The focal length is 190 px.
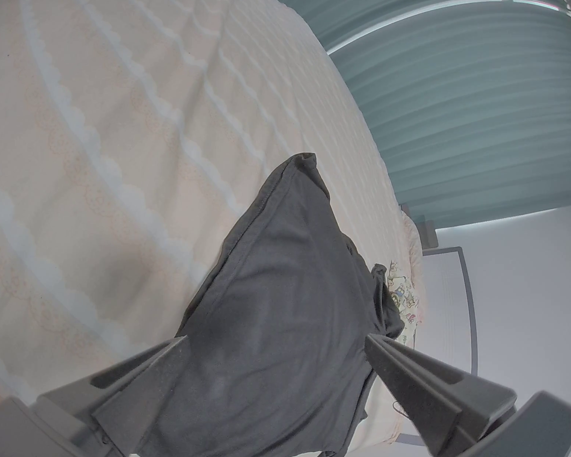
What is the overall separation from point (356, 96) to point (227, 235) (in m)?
1.57

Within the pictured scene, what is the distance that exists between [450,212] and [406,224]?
0.71 metres

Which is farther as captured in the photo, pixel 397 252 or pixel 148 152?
pixel 397 252

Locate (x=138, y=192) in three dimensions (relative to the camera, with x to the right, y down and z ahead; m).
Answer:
(-0.107, -0.028, 0.118)

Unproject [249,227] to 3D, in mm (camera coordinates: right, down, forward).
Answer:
(-36, -2, 191)

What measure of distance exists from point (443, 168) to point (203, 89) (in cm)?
181.4

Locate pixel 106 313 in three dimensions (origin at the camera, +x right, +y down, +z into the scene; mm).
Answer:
(-114, 51, 84)

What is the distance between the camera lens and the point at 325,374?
0.790 ft

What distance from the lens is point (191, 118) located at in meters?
0.16

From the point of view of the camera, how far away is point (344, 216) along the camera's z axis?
406 millimetres

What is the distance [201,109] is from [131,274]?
17.3 centimetres

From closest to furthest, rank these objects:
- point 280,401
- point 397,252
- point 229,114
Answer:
point 280,401
point 229,114
point 397,252

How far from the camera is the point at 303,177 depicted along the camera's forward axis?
27.1cm

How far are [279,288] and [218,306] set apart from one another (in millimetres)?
78

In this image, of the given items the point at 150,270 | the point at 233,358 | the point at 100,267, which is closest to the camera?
the point at 100,267

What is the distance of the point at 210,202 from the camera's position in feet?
0.54

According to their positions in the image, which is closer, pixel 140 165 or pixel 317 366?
pixel 140 165

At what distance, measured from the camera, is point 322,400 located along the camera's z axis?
0.22 m

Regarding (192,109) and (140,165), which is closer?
(140,165)

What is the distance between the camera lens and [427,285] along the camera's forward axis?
1266mm

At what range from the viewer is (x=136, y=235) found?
0.367 ft

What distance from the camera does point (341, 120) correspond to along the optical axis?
59.1 centimetres

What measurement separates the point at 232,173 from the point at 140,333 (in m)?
0.17
